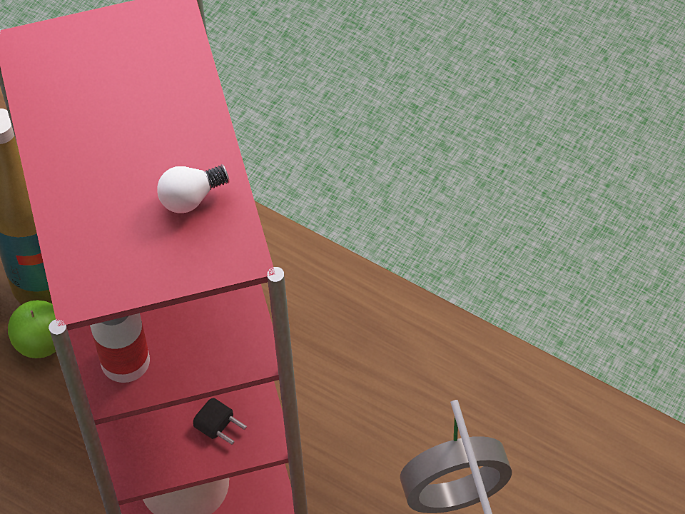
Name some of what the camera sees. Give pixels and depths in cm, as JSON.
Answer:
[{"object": "plug", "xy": [215, 420], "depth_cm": 189.1}]

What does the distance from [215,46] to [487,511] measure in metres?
1.638

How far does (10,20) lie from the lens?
10.681 ft

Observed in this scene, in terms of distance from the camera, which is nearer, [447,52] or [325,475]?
[325,475]

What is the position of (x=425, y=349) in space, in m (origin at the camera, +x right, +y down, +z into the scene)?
(0.088, 0.098, 2.146)

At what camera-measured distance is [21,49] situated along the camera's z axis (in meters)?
1.724

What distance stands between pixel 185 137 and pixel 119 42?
0.115m

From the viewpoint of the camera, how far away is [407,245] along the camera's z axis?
3.020m

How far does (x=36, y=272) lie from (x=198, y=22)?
1.576 feet

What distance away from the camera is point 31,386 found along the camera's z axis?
213.6cm

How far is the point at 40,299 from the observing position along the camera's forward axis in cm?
216.4

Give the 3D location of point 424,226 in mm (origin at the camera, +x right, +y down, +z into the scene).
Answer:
(122, -45, 3036)

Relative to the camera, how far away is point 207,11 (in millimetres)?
3254

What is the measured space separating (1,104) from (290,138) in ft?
2.813

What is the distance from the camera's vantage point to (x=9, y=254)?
2.092m

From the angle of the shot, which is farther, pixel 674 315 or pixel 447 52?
pixel 447 52

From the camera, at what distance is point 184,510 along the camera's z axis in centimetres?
201.3

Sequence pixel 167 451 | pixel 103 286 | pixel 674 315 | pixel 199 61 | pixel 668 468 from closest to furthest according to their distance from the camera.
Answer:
pixel 103 286, pixel 199 61, pixel 167 451, pixel 668 468, pixel 674 315
